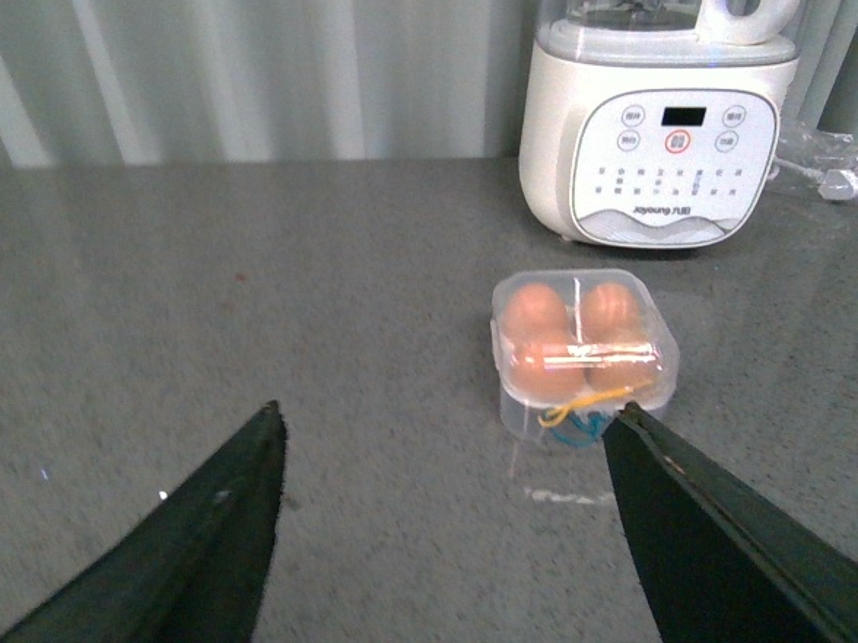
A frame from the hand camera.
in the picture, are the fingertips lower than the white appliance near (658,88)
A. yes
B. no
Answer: A.
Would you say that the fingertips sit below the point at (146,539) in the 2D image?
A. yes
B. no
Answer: B.
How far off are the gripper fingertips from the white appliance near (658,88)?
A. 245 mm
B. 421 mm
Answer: B.
